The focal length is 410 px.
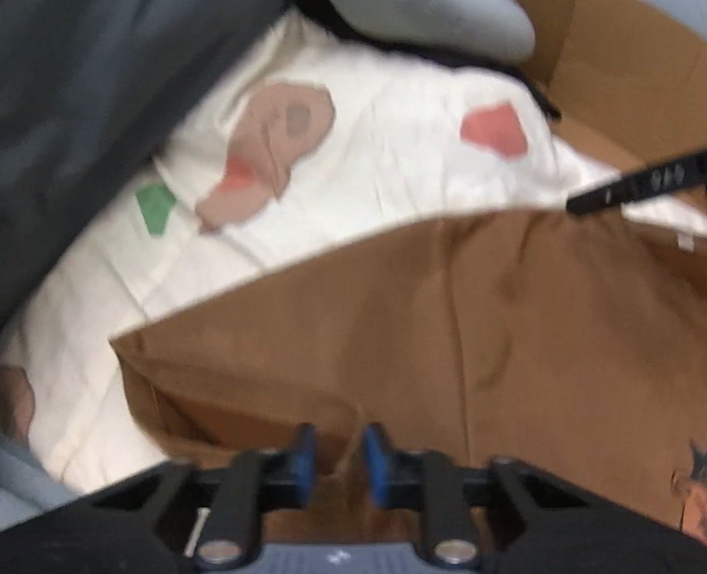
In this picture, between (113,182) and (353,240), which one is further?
(113,182)

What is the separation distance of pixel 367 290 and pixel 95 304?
0.179 metres

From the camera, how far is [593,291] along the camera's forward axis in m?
0.246

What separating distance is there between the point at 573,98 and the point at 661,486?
1.628 ft

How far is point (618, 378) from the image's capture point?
211 millimetres

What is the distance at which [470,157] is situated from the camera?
27.7 centimetres

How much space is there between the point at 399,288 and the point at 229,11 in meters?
0.255

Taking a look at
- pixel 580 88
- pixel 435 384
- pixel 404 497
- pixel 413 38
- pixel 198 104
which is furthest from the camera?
pixel 580 88

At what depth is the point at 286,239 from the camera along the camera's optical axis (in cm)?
25.2

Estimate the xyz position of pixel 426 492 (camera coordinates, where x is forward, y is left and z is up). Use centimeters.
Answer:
(7.7, -1.6, -4.4)

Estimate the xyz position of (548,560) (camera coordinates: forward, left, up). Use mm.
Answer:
(48, -33, -43)

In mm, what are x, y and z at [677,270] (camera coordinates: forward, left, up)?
(270, -288, 26)

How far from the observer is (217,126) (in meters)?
0.278

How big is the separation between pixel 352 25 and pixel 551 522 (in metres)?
0.402

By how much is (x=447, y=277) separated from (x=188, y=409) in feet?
0.524

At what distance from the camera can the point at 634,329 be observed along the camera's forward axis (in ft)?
0.764

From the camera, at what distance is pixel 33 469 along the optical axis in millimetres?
155

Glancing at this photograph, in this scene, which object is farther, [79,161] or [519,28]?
[519,28]

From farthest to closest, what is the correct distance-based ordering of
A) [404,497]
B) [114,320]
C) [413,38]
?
[413,38]
[114,320]
[404,497]

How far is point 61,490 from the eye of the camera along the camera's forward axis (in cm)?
15.3

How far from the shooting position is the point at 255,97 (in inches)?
11.34

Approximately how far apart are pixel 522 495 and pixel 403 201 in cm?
22.3

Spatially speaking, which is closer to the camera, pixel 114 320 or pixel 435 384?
pixel 435 384
